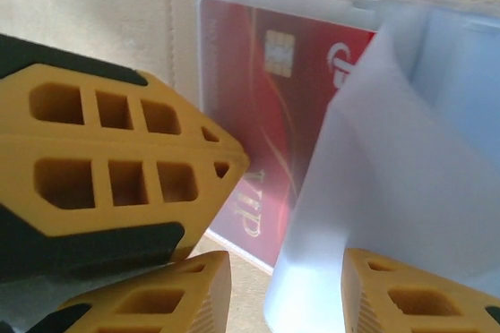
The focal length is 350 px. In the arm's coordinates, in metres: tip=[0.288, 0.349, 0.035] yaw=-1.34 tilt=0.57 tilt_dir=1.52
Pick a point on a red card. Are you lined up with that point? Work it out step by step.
Red card: pixel (275, 66)
Spot straight below the gripper: (304, 246)
Gap right in the picture ≈ -0.016 m
Gap up in the picture ≈ 0.049 m
Picture right, in the arm's axes = (cos(yaw), sin(yaw)) = (cos(-1.34), sin(-1.34)) = (0.229, -0.973)
Picture up, in the arm's axes = (-sin(yaw), cos(yaw)) = (0.973, 0.229)
Move = gap right × picture right + gap up × picture up = -0.016 × (0.229, -0.973) + 0.049 × (0.973, 0.229) = (0.044, 0.027) m
New position = tip + move = (0.288, 0.349) + (0.044, 0.027) = (0.332, 0.376) m
Length of the move = √(0.044² + 0.027²) = 0.052 m
Lined up (within 0.02 m)? 0.052 ≥ 0.02, so no
